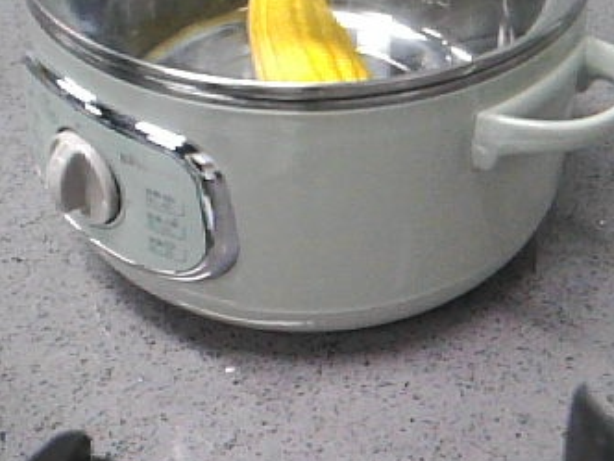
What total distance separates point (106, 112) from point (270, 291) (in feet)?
0.305

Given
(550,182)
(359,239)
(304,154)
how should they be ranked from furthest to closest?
(550,182), (359,239), (304,154)

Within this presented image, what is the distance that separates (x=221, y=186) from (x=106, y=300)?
5.01 inches

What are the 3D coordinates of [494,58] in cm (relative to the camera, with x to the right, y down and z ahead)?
(6.5, -6.0, 31.8)

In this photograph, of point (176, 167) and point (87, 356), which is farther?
point (87, 356)

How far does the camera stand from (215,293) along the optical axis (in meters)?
0.367

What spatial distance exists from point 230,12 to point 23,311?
18.9cm

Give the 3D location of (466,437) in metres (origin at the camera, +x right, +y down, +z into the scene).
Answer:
(0.065, 0.084, 0.369)

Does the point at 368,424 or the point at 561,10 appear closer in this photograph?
the point at 561,10

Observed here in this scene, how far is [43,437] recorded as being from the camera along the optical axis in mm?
371

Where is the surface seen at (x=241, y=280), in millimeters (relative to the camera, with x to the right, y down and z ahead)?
(-26, 20, 357)

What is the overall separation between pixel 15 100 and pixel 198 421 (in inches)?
10.30

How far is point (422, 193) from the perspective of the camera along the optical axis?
33.9 centimetres

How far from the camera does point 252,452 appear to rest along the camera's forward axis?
0.364 m

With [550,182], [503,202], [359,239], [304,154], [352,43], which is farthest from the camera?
[352,43]

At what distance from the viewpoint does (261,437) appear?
369 millimetres

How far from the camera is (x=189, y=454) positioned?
14.33 inches

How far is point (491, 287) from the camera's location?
0.428 meters

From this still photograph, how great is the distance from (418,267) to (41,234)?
20.2 centimetres

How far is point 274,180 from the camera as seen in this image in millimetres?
323

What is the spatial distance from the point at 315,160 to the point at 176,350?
0.428 ft

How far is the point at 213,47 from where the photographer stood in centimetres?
48.2
